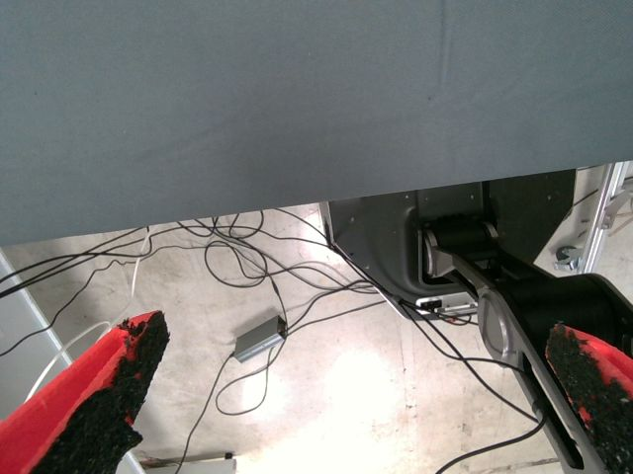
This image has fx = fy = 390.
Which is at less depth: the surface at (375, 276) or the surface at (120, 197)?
The surface at (120, 197)
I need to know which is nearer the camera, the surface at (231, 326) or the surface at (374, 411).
The surface at (231, 326)
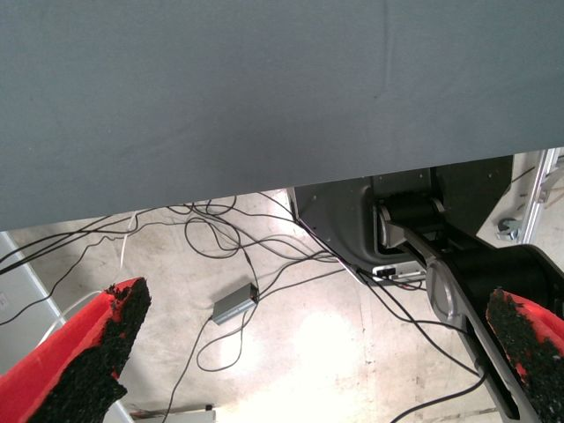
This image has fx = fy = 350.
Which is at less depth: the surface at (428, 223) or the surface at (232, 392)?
The surface at (428, 223)
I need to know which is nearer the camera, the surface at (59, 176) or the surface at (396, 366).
The surface at (59, 176)
